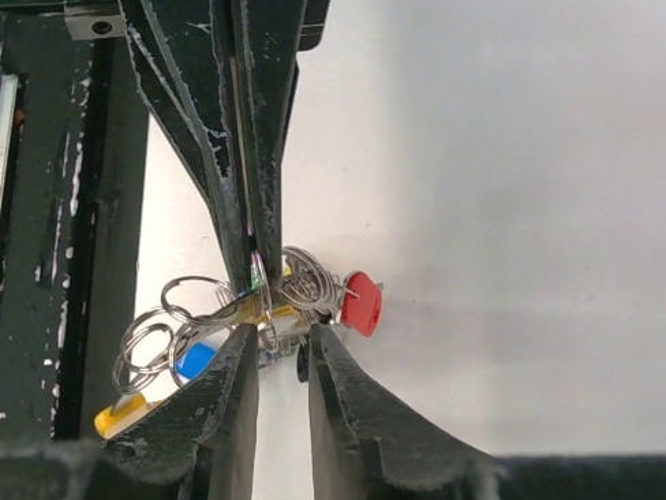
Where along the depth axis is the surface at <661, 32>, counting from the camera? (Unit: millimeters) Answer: 376 millimeters
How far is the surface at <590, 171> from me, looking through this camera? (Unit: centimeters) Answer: 35.4 centimeters
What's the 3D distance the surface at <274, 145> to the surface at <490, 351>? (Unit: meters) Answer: 0.223 meters
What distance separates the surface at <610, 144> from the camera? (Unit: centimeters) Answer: 35.8 centimeters
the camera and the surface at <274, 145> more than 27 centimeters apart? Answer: no
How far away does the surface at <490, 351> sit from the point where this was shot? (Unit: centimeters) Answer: 32.8 centimeters
